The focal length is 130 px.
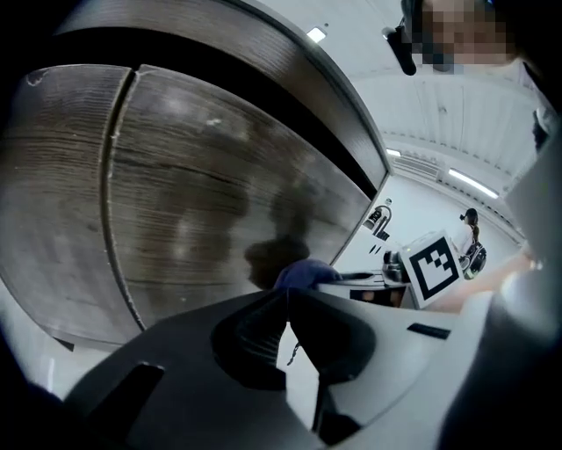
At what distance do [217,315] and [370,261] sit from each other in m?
1.585

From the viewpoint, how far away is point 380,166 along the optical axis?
206mm

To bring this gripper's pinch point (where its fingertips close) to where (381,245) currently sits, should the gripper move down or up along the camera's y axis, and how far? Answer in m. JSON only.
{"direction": "down", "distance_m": 0.159}

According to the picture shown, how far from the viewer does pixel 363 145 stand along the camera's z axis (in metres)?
0.157

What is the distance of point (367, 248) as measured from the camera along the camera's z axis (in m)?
1.110

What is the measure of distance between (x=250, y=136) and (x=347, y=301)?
140 millimetres

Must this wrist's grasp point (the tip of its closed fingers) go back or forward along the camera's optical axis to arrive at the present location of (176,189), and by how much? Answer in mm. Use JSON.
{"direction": "back", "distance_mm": 22}

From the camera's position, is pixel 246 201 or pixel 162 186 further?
pixel 246 201

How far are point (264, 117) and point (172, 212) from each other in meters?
0.111

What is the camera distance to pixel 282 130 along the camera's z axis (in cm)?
10.4

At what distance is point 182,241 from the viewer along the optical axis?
11.0 centimetres

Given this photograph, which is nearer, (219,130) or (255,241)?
(219,130)

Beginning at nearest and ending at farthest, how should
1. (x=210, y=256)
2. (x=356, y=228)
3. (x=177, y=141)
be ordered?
(x=177, y=141) < (x=210, y=256) < (x=356, y=228)

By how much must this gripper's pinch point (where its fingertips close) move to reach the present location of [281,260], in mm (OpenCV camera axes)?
(-11, 1, 90)

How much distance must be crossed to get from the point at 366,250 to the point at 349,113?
128.8 cm

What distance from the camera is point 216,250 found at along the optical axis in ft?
0.444

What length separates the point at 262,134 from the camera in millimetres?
99

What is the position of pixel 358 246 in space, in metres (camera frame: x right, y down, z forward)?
(0.654, 0.186, 1.062)

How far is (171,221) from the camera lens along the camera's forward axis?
0.096m

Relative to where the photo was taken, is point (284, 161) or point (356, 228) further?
point (356, 228)

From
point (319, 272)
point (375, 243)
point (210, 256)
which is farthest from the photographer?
point (375, 243)

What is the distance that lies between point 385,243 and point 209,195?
1.644 metres

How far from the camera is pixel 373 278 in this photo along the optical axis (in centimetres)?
15.9

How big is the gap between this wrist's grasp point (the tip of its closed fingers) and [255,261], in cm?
7.9

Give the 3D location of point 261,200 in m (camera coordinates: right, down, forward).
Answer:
(-0.022, -0.025, 0.132)

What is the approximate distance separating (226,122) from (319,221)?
0.168 m

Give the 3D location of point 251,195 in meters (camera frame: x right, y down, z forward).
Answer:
(-0.031, -0.028, 0.124)
